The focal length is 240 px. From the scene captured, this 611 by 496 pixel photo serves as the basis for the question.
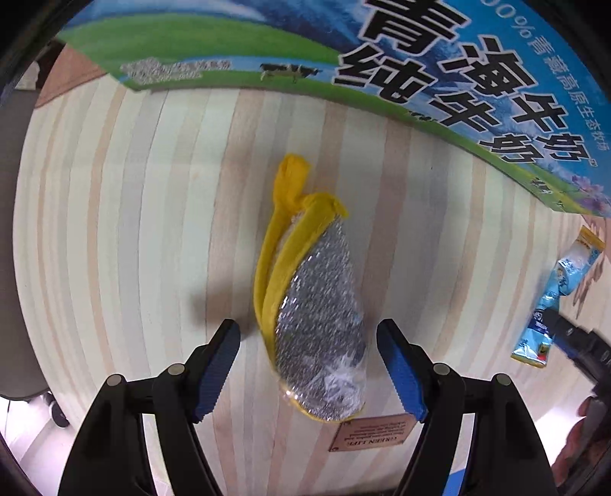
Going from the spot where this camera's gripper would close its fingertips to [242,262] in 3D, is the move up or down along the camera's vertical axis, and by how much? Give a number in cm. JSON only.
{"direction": "up", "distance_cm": 3.3}

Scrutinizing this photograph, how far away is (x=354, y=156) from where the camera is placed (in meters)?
0.095

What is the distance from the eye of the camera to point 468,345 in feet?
0.404

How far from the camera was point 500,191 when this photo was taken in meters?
0.108

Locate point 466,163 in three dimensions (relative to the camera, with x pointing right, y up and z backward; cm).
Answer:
(9.0, 5.4, -10.2)

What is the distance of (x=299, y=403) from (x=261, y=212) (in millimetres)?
90

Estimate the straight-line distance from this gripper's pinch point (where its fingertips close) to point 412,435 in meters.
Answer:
0.146

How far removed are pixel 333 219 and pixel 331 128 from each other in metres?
0.043

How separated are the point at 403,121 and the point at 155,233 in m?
0.130

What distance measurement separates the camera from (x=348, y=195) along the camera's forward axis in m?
0.098

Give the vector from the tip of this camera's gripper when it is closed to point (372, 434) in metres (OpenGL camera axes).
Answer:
(0.049, -0.096, -0.003)

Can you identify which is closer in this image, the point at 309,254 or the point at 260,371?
the point at 309,254

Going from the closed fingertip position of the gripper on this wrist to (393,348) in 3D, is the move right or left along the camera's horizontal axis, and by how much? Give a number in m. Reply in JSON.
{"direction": "right", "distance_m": 0.037}

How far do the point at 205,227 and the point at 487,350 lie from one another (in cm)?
20.2

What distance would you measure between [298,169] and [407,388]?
0.097 meters

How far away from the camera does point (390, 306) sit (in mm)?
108

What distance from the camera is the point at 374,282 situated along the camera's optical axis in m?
0.105

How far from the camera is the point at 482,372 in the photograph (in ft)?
0.439

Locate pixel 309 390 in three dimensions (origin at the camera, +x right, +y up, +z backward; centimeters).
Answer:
(0.1, -6.1, -9.6)

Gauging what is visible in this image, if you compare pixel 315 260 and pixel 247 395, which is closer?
pixel 315 260

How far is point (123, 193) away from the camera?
8.7 cm

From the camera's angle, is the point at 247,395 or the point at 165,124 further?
the point at 247,395

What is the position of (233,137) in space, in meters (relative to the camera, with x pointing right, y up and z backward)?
(-0.032, 0.053, -0.089)

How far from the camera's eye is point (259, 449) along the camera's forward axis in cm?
12.5

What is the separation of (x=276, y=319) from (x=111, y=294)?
0.307ft
